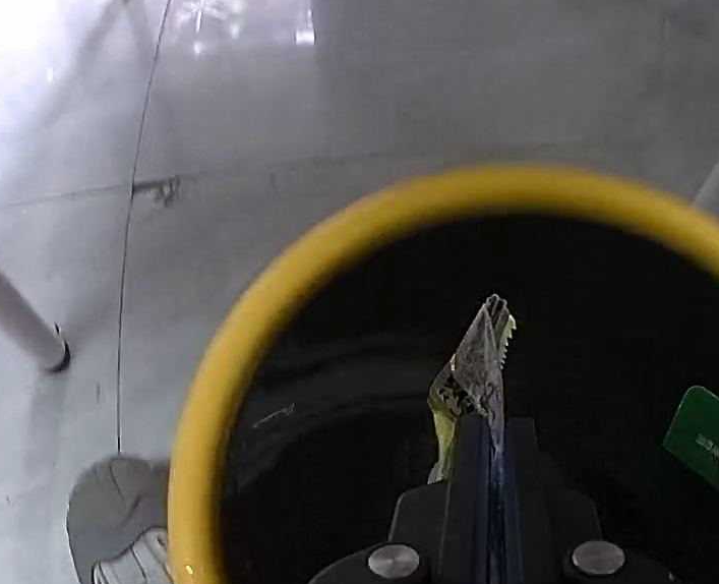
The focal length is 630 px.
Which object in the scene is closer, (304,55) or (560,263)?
(560,263)

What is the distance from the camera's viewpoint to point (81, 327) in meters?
0.457

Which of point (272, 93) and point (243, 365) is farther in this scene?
point (272, 93)

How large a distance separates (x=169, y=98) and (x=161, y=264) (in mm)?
189

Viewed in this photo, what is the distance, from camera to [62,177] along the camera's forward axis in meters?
0.528

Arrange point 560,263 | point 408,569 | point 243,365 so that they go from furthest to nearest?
1. point 560,263
2. point 243,365
3. point 408,569

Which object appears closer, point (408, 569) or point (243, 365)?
point (408, 569)

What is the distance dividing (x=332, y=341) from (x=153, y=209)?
1.150 ft

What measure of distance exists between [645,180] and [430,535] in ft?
1.700

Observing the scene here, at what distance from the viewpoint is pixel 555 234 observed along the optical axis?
0.731 feet

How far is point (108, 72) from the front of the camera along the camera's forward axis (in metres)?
0.596

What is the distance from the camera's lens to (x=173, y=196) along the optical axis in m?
0.515

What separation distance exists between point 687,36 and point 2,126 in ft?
2.582

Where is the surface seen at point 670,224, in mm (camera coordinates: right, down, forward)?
(112, -25, 207)

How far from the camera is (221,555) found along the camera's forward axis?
0.162 meters

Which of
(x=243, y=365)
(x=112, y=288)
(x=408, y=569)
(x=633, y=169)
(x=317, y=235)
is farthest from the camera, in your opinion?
(x=633, y=169)

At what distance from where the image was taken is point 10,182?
0.529 meters

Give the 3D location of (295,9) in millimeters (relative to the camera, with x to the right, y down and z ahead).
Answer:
(-81, -306, 640)

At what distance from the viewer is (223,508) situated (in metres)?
0.172

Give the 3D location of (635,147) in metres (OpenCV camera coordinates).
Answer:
(0.258, -0.140, 0.544)

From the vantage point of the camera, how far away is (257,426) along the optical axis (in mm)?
194

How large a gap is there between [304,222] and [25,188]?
276 mm

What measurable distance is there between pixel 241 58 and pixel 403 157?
211mm
